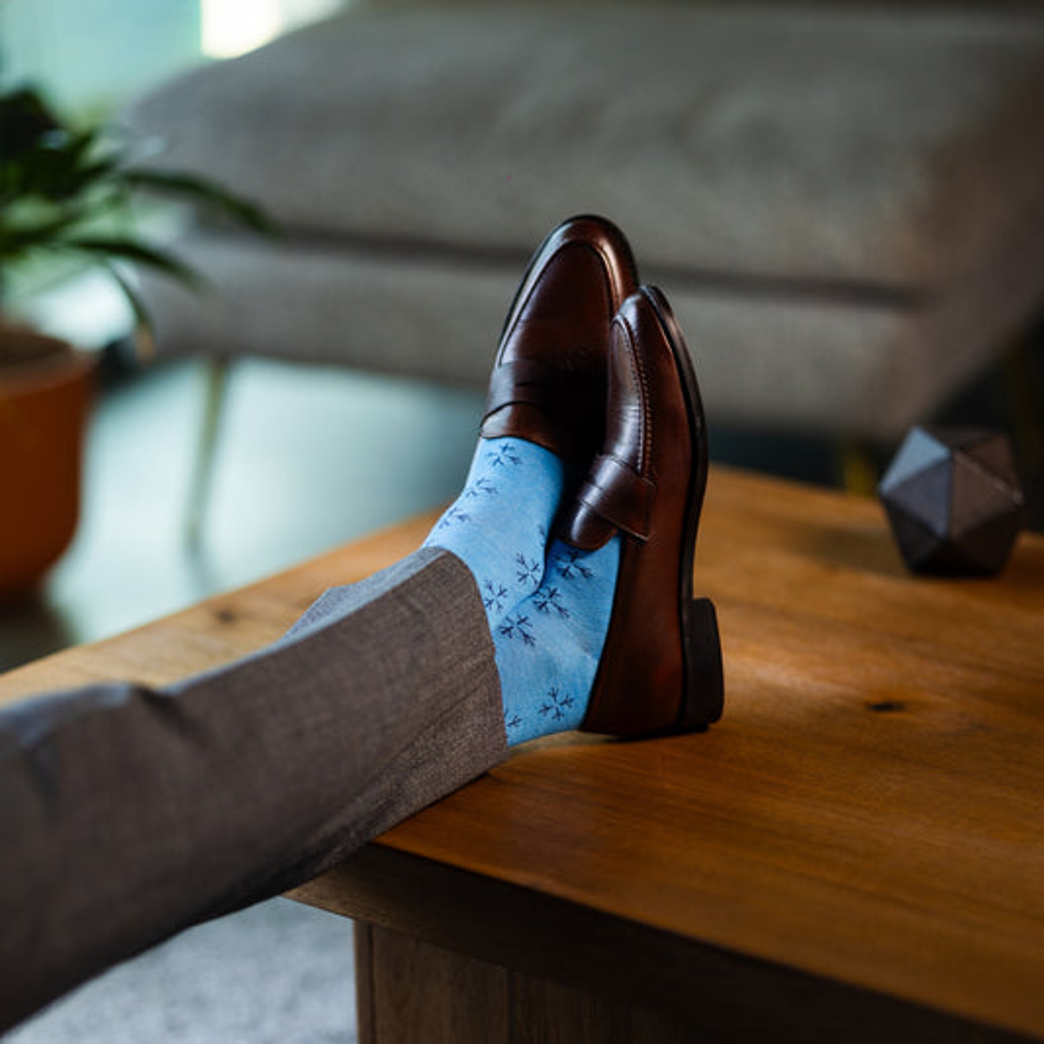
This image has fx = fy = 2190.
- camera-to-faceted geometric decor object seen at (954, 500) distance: 1.56 m.
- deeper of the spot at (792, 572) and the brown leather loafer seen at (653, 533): The spot at (792, 572).
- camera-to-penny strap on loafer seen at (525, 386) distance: 1.46 m.
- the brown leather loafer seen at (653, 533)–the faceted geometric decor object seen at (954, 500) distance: 0.33 m.
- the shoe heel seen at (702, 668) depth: 1.32 m.
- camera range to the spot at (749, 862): 1.18 m.
